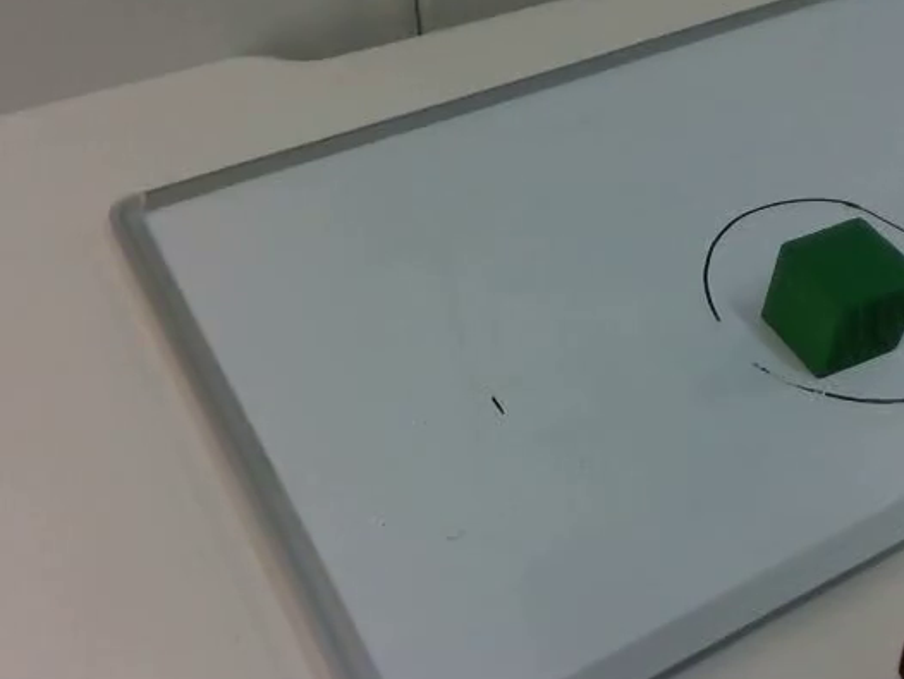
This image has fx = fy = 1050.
Splitting the image down the middle, would the left piece hold more or less of the green cube at column 846, row 289 than the right piece?
less
Relative to the green cube at column 846, row 289, is the camera's pointing error a leftward one?
yes
